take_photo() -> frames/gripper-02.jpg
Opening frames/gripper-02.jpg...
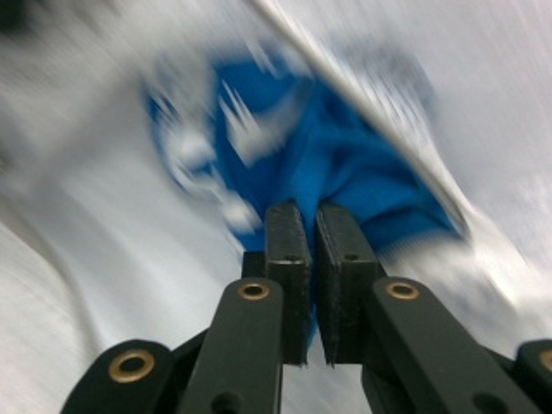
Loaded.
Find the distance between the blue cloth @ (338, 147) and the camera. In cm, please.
12.8 cm
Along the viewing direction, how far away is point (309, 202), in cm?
11.7 cm
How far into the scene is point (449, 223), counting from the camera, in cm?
12.6 cm
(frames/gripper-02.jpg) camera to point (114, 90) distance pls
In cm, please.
20.5 cm
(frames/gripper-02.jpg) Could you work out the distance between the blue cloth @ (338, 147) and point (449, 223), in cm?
4.5 cm
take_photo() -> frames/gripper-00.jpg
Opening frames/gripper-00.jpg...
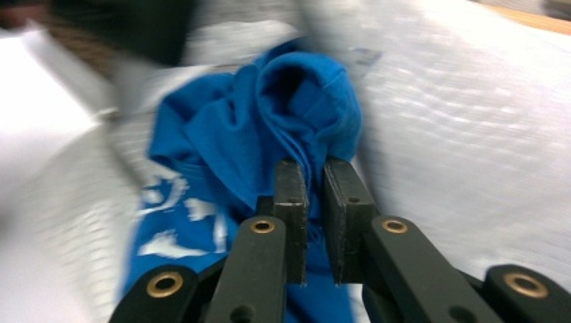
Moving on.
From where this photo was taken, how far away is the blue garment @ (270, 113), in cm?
10.4 cm
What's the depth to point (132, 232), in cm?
16.8 cm
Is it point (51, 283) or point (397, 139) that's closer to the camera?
Point (51, 283)
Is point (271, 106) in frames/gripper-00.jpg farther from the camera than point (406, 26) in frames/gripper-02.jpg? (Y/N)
N
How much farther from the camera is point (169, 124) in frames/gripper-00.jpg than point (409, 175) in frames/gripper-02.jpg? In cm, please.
2.4 cm
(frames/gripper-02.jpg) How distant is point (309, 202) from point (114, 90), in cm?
14.7 cm
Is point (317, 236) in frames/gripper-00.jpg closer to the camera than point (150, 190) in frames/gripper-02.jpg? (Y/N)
Y
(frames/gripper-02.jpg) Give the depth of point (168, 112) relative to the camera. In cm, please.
17.6 cm
